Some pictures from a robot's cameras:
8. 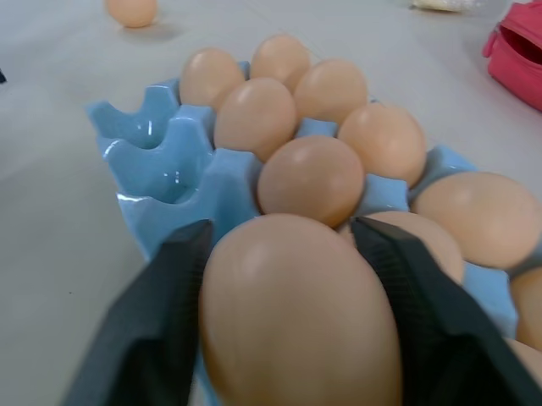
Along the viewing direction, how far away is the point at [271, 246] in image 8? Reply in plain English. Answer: The distance between the lens and the point at [271, 246] in image 8 is 0.072 m.
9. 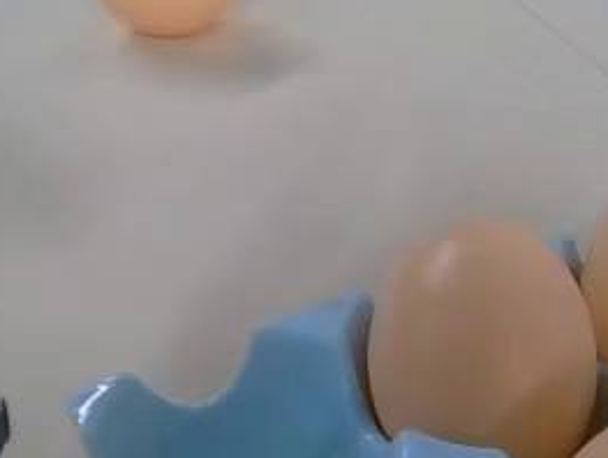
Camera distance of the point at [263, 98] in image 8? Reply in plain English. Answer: The range from the camera to the point at [263, 98] in image 8 is 0.150 m.
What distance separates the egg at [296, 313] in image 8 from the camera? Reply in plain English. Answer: Relative to the camera, the egg at [296, 313] in image 8 sits at a depth of 0.064 m.
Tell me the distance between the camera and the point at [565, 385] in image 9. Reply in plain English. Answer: The z-distance from the camera to the point at [565, 385] in image 9 is 0.157 m.
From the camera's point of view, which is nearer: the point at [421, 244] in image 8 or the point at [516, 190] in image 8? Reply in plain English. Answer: Looking at the point at [421, 244] in image 8 and the point at [516, 190] in image 8, what sits nearer the lens is the point at [421, 244] in image 8.
